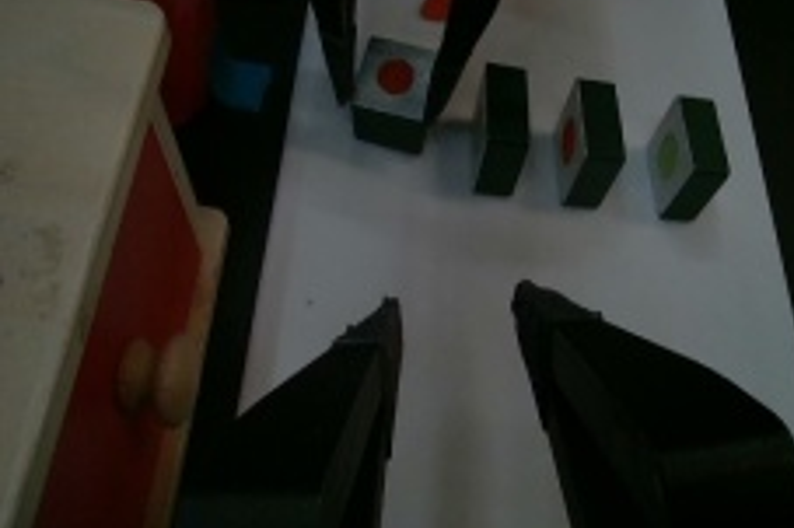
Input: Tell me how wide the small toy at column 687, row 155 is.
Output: My estimate is 3.7 cm.
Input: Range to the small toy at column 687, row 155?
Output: About 26.0 cm.
